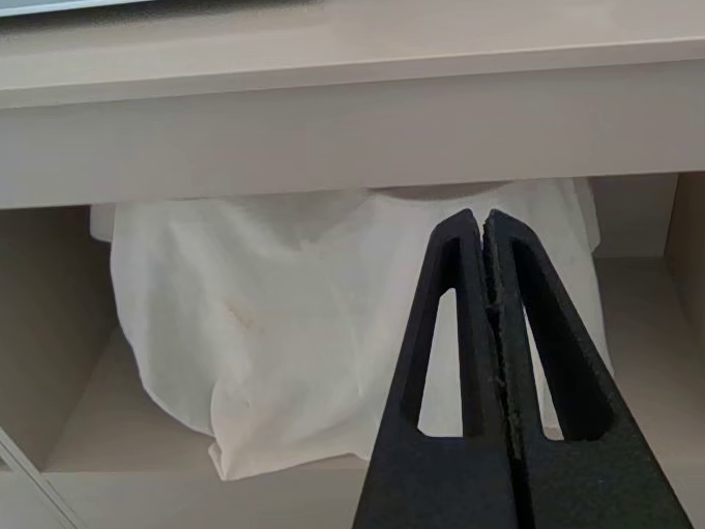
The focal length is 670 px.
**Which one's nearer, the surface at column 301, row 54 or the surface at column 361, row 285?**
The surface at column 301, row 54

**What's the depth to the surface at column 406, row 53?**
About 438 mm

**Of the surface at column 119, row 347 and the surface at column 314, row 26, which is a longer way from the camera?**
The surface at column 119, row 347

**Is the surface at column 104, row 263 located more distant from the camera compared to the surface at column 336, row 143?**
Yep

